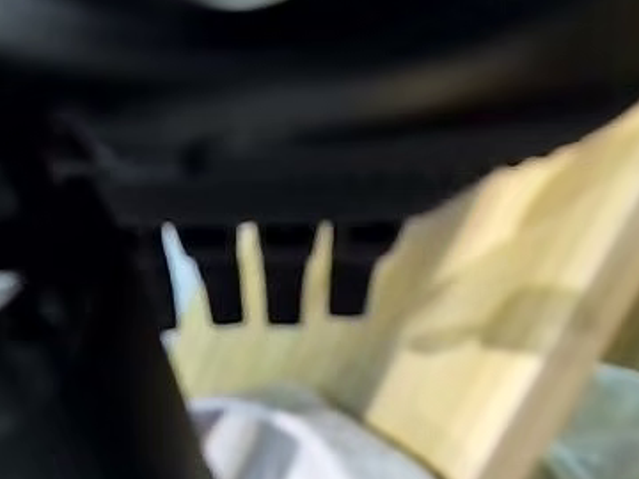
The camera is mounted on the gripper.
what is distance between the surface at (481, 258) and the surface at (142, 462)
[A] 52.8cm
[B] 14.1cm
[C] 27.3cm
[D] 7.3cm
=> B
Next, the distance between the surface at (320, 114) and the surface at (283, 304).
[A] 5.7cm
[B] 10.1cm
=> B
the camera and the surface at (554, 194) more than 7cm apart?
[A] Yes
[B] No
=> A
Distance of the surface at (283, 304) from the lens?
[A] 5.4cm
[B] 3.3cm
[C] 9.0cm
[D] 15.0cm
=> D
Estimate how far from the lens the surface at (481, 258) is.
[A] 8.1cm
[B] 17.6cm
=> B
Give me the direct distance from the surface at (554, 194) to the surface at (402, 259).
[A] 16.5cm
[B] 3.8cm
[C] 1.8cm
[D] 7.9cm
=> D
